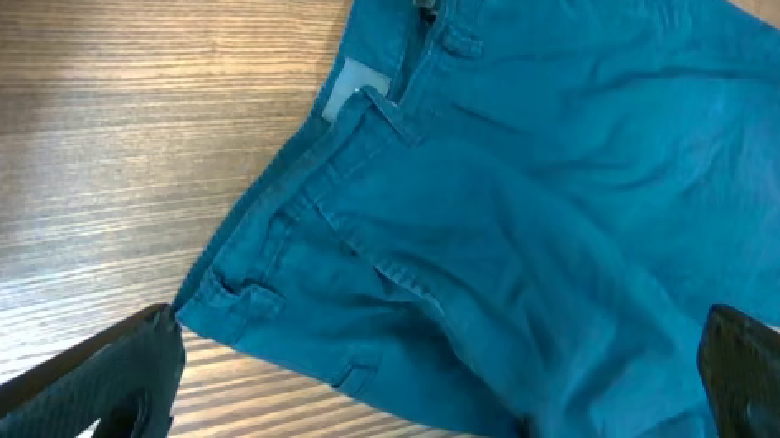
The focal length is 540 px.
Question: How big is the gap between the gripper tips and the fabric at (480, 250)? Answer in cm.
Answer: 24.6 centimeters

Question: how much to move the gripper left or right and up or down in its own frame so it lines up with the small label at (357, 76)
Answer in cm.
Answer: Left: 5.1 centimeters, then down: 3.3 centimeters

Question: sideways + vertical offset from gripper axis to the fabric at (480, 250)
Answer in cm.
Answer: Right: 2.2 centimeters, then down: 13.7 centimeters

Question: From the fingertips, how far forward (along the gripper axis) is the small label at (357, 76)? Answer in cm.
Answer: 23.0 centimeters

